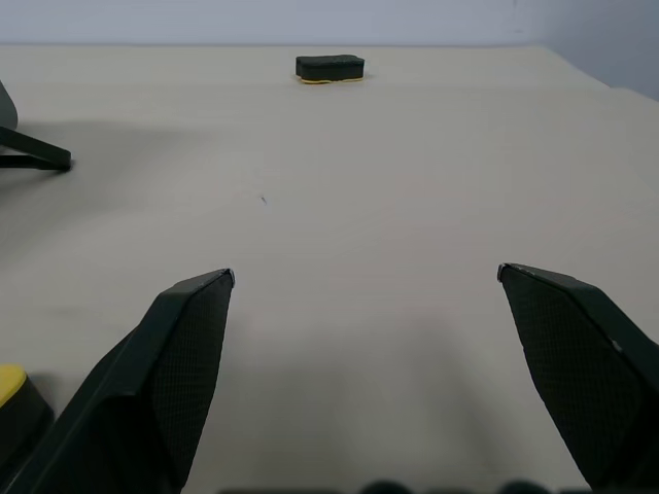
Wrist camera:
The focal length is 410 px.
The camera sees the point at (184, 461) at a depth of 71 millimetres.
The Euclidean distance from the point at (605, 366) to the point at (222, 298) measures 77 millimetres.
From the lens, the point at (166, 424) is about 64 millimetres away.
From the lens, the point at (508, 19) is about 559 millimetres away.
In this image, the depth of the point at (16, 187) is roughly 237 millimetres.
The distance from the camera to the point at (222, 298) is 97 millimetres.
